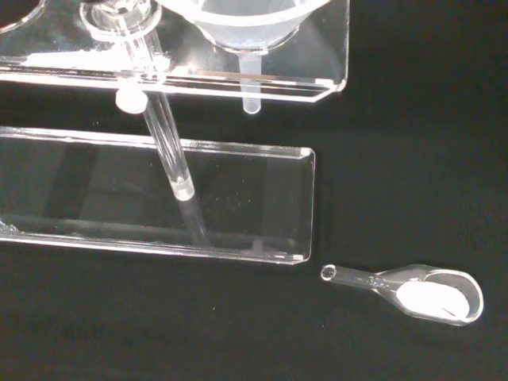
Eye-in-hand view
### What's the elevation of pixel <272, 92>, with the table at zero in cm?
roughly 17.7 centimeters

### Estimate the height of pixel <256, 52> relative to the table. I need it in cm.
roughly 18.5 centimeters

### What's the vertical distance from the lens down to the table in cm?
roughly 33.6 centimeters

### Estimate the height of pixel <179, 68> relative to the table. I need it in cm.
roughly 17.7 centimeters

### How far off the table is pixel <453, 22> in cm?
roughly 0.0 centimeters

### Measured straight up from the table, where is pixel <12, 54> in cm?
roughly 18.0 centimeters

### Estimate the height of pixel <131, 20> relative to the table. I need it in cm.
roughly 18.3 centimeters

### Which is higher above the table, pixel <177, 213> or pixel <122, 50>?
pixel <122, 50>

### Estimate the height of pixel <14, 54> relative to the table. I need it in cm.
roughly 18.0 centimeters

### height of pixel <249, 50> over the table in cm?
roughly 18.6 centimeters

